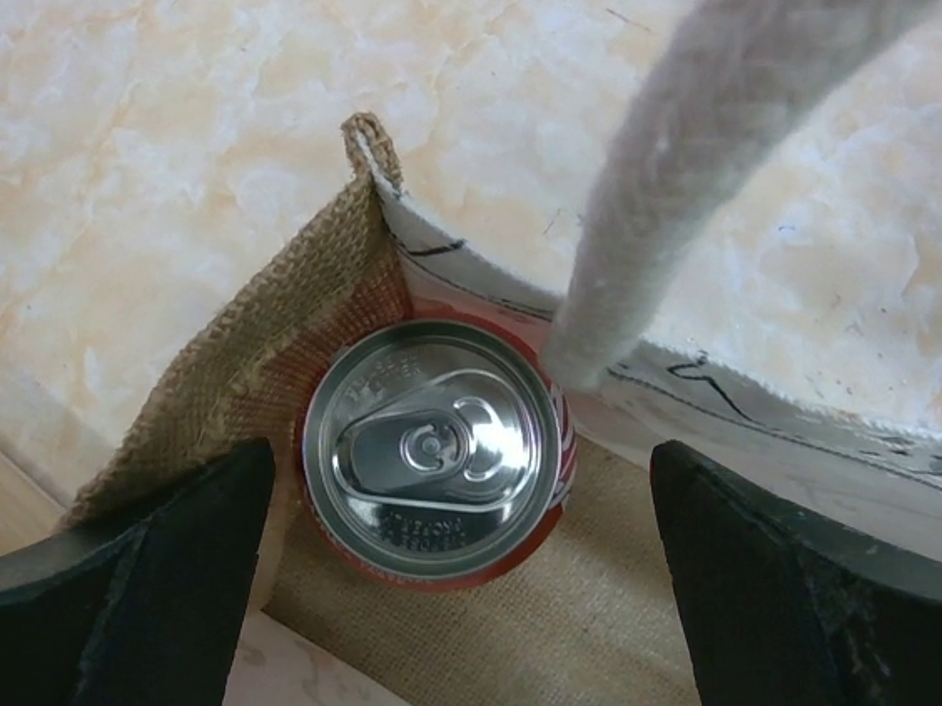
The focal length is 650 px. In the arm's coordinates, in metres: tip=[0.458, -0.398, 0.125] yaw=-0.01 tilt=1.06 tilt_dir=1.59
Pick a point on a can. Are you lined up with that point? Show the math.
Can: pixel (440, 436)
Spot straight below the gripper: (461, 458)
Error right in the image: about -0.003 m
Error up in the image: about 0.003 m
Image right, in the arm's axes = (cos(yaw), sin(yaw)) = (cos(-0.01), sin(-0.01)) = (1.000, -0.010)
Image up, in the arm's axes = (-sin(yaw), cos(yaw)) = (0.010, 1.000)
Move = error right * image right + error up * image up = -0.003 * (1.000, -0.010) + 0.003 * (0.010, 1.000) = (-0.003, 0.003) m
Goal = tip + move = (0.458, -0.398) + (-0.003, 0.003) = (0.455, -0.395) m
Length of the move = sqrt((-0.003)^2 + 0.003^2) = 0.004 m
Lined up (within 0.02 m)? 0.004 < 0.02, so yes
